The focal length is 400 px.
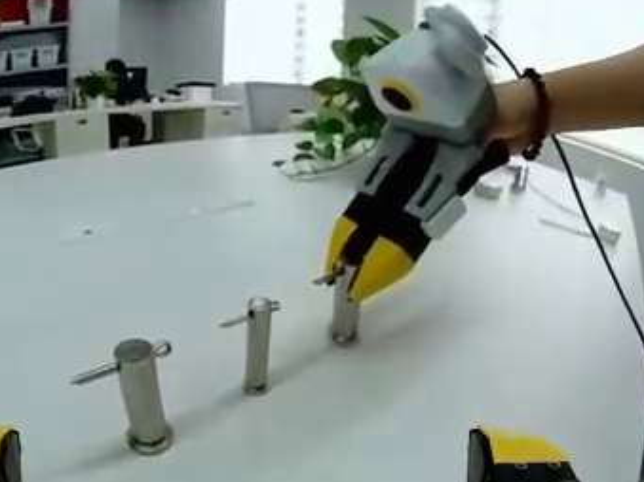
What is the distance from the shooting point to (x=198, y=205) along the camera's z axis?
0.56 meters

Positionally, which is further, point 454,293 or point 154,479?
point 454,293

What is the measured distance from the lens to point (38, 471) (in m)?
0.14

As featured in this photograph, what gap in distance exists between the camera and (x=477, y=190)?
847 millimetres

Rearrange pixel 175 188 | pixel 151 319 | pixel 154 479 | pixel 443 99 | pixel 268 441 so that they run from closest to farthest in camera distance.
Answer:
pixel 154 479
pixel 268 441
pixel 443 99
pixel 151 319
pixel 175 188

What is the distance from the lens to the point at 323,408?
0.23 meters

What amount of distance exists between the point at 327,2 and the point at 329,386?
11.456 feet

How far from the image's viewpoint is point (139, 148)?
989mm

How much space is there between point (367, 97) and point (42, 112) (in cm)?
329.7

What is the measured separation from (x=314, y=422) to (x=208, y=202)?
1.420ft

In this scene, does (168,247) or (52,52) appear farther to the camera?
(52,52)

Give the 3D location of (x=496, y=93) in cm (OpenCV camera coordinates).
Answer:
(12.6, -10.1, 25.1)

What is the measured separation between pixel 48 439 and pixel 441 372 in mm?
264

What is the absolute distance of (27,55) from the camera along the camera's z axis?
3553 mm

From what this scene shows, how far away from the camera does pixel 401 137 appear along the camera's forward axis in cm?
28.6

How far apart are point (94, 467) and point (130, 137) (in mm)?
4062

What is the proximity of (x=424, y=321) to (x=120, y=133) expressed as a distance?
13.023ft

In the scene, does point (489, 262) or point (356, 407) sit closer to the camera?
point (356, 407)

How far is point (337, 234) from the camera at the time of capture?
289 mm

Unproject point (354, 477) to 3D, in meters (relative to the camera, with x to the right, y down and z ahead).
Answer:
(0.023, 0.123, 0.186)

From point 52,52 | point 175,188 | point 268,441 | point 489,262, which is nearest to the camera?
point 268,441

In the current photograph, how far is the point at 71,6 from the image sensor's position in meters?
3.77

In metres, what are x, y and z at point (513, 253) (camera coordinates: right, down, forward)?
(0.278, 0.015, 0.533)
